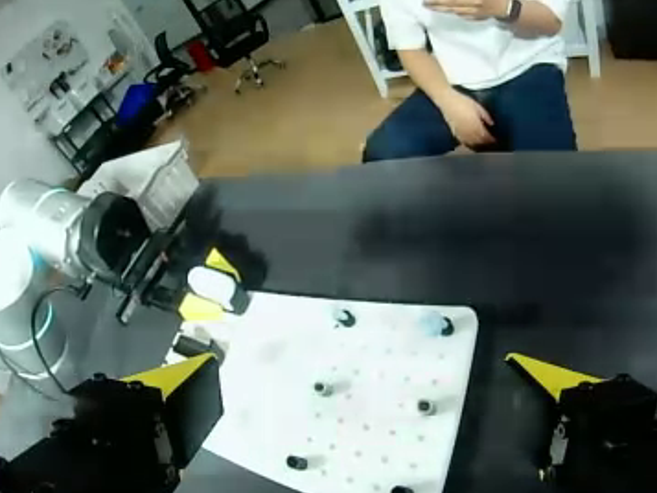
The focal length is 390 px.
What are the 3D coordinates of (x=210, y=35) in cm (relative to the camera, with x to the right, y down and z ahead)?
(-103.5, -173.5, 282.5)

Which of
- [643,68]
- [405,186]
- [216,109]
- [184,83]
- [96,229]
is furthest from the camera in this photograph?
[184,83]

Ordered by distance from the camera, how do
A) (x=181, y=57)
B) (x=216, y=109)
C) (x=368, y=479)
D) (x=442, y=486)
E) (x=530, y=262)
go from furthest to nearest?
(x=181, y=57), (x=216, y=109), (x=530, y=262), (x=368, y=479), (x=442, y=486)

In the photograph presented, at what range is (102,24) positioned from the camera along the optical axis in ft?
11.879

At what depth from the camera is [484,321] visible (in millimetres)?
266

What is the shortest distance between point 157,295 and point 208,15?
327.1cm

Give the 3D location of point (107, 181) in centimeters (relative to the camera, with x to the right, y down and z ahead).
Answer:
(-49.6, -13.6, 76.1)

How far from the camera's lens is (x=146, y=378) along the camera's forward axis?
0.087 m

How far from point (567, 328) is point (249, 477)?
0.869ft

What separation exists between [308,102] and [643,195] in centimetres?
238.0

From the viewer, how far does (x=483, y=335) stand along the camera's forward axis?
0.849ft

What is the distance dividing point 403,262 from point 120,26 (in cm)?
524.3

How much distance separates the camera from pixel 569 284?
0.810 ft

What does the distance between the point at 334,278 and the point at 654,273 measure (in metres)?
0.275

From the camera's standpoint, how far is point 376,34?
1.866 m

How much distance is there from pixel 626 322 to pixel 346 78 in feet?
8.214

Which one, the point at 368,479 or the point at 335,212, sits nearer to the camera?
the point at 368,479

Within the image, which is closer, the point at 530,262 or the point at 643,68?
the point at 530,262

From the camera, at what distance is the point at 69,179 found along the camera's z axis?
12.042 feet

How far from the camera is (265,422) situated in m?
0.288

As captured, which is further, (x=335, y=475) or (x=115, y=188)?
(x=115, y=188)

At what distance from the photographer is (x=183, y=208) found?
592 millimetres

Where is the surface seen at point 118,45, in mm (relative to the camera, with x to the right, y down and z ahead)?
(-2700, -2427, 3877)
